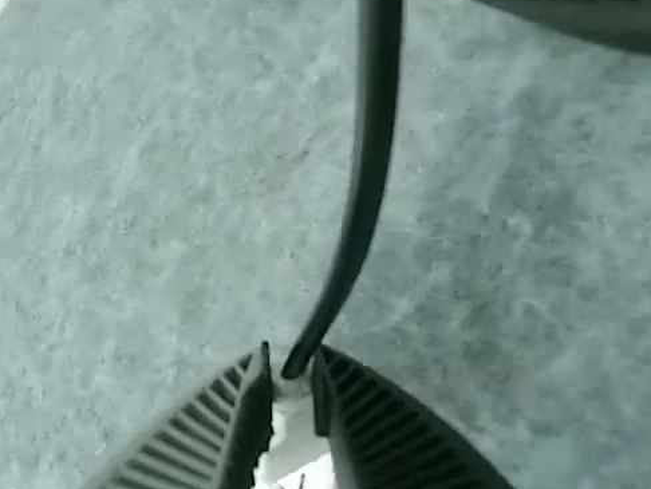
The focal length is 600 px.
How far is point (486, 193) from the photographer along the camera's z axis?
0.173 metres

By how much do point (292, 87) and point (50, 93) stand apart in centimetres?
13.4

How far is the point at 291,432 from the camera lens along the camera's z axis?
13.6cm

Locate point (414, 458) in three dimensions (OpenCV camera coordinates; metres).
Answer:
(0.014, 0.033, 0.092)

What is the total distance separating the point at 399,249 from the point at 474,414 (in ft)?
0.170

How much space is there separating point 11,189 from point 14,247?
0.095ft

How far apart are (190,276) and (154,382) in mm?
40

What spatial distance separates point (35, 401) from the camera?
0.796 feet

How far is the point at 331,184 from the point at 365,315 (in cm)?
4.5

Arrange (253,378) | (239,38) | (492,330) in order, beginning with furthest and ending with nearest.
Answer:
(239,38) → (492,330) → (253,378)

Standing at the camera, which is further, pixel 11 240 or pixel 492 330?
pixel 11 240

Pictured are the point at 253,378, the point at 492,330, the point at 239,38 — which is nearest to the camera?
the point at 253,378

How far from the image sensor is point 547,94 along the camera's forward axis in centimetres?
17.0

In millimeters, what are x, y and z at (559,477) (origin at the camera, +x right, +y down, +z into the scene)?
(59, 58, 150)

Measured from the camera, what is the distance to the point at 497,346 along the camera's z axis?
0.163 metres

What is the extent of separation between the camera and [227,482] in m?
0.090

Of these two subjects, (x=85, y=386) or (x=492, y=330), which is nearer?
(x=492, y=330)

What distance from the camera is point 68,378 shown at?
0.236 m

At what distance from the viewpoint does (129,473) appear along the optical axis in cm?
9.0

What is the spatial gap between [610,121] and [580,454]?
8.7cm

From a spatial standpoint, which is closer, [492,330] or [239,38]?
[492,330]

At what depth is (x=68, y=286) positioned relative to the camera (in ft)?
0.809

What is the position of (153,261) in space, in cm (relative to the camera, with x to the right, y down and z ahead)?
(-6.4, 0.7, 22.8)
